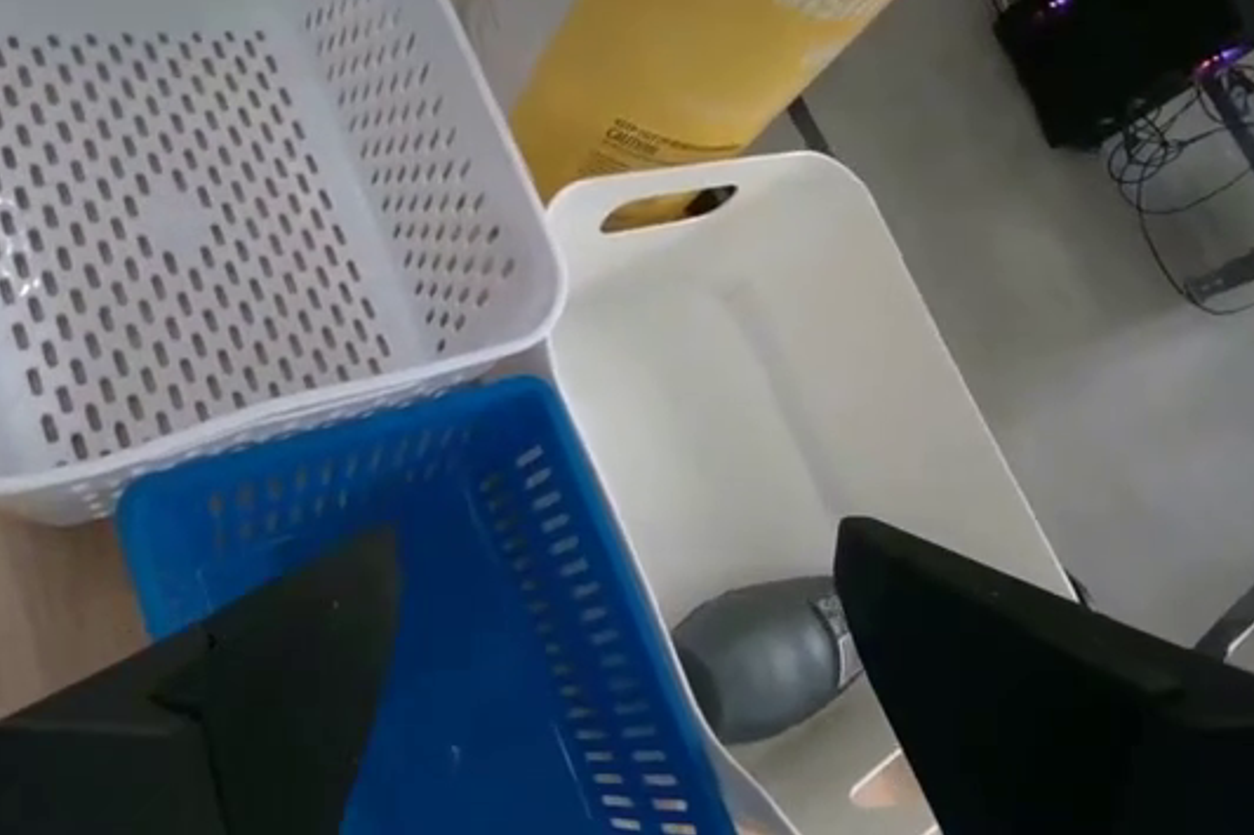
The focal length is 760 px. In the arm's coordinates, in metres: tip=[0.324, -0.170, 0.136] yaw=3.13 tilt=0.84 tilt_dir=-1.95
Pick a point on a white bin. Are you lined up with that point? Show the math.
White bin: at (737, 346)
Spot straight below the gripper: (412, 650)
Offset right in the picture ~ 0.127 m
Offset up in the picture ~ 0.129 m
Picture right, in the arm's axes = (cos(yaw), sin(yaw)) = (cos(3.13), sin(3.13)) = (-1.000, 0.012)
Picture up, in the arm's axes = (-sin(yaw), cos(yaw)) = (-0.012, -1.000)
Move = offset right * picture right + offset up * picture up = 0.127 * (-1.000, 0.012) + 0.129 * (-0.012, -1.000) = (-0.129, -0.127) m
Goal = tip + move = (0.324, -0.170) + (-0.129, -0.127) = (0.195, -0.297) m
Length of the move = sqrt((-0.129)**2 + (-0.127)**2) = 0.181 m
Lined up (within 0.02 m)? 0.181 >= 0.02, so no
